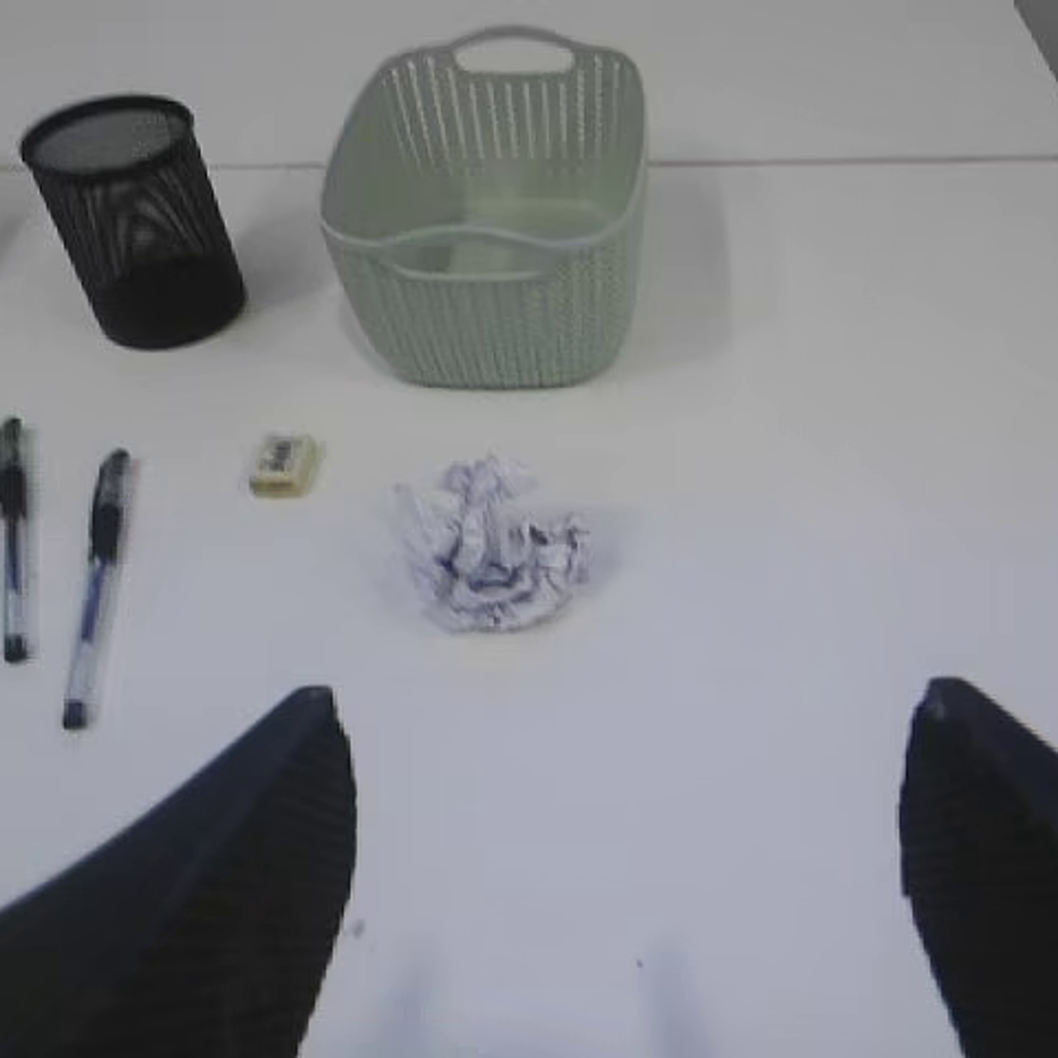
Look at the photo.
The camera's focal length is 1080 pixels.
The segment joining the green basket at column 481, row 192 and the pen holder at column 144, row 181 has a length of 208 mm.
Out of the green basket and the pen holder at column 144, row 181, the one further from the camera is the green basket.
The estimated length of the pen holder at column 144, row 181 is 131 mm.
